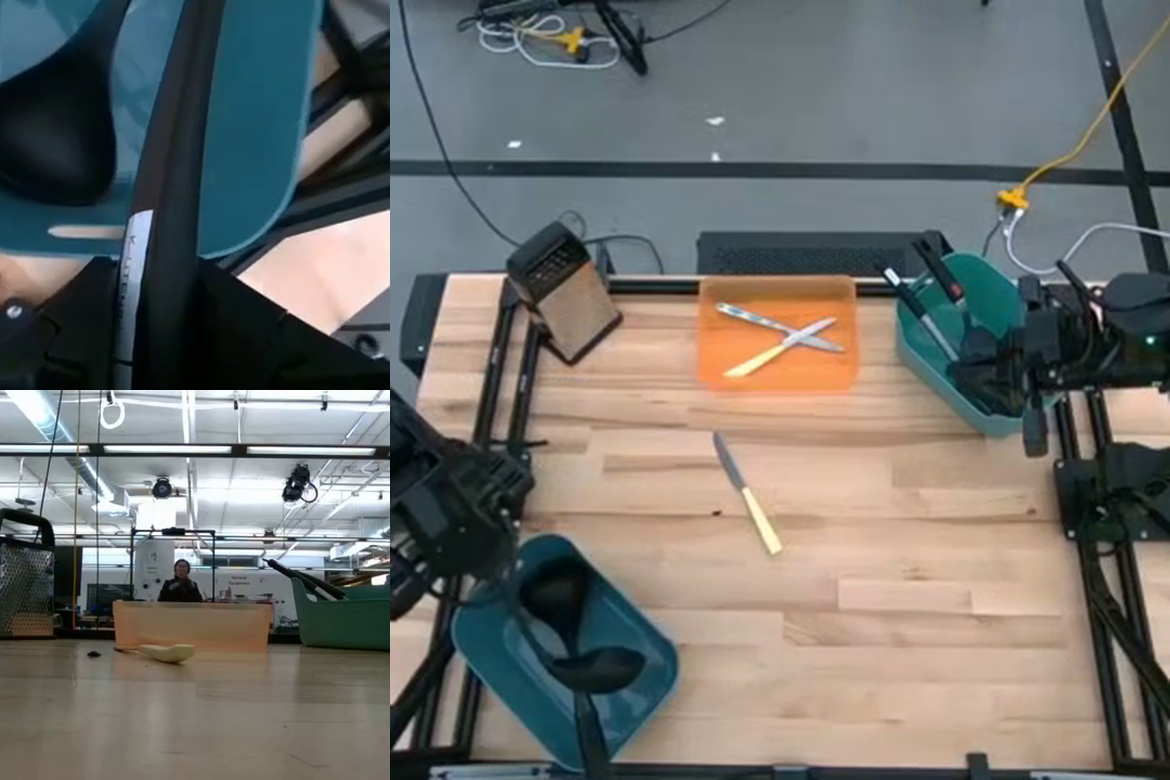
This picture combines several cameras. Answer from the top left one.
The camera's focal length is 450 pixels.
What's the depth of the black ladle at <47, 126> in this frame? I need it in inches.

Around 10.7 in.

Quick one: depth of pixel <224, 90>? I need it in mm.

That's 282 mm.

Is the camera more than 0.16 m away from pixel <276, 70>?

Yep

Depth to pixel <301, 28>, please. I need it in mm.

Roughly 247 mm from the viewpoint.

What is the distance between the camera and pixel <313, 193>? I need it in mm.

252 mm from the camera.

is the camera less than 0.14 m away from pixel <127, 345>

Yep

